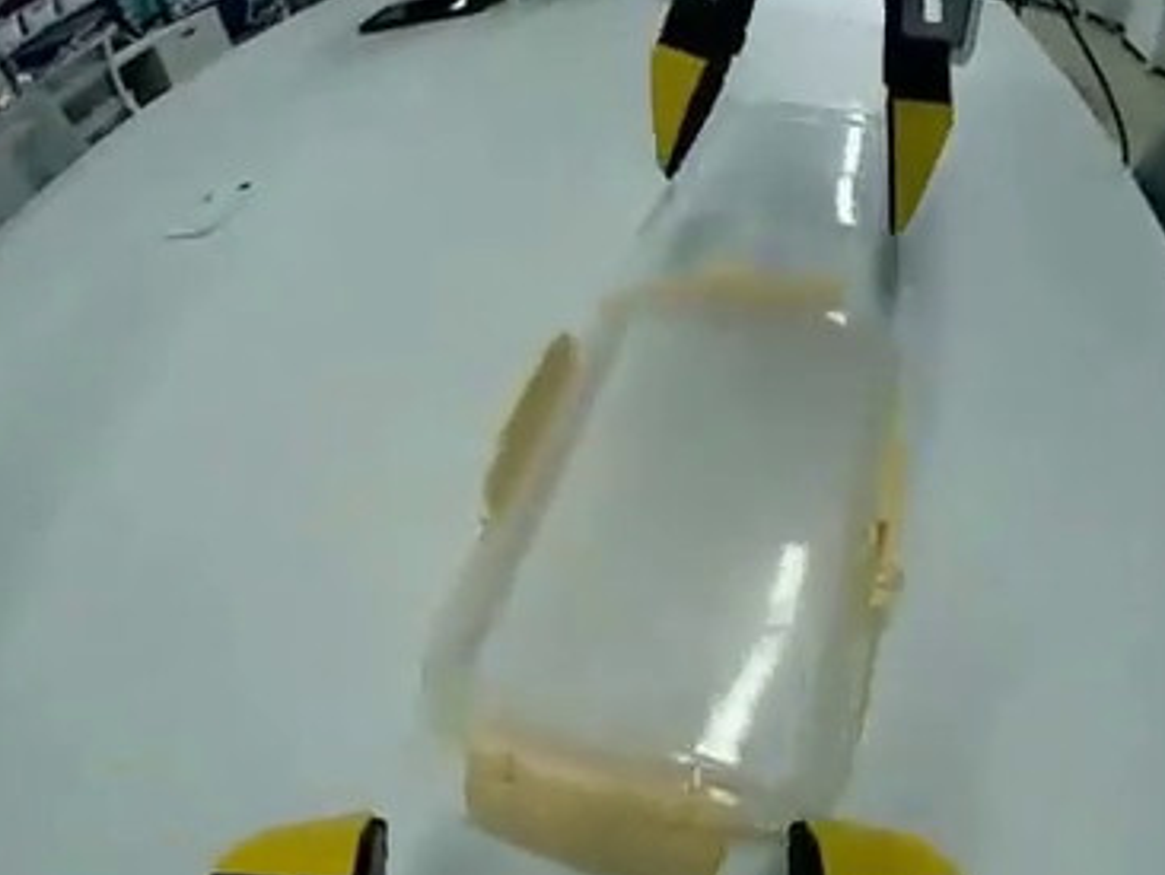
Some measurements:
In reality, the food container at (x=647, y=672) is 11.3 centimeters wide.
The food container at (x=647, y=672) is at a depth of 16.6 centimeters.
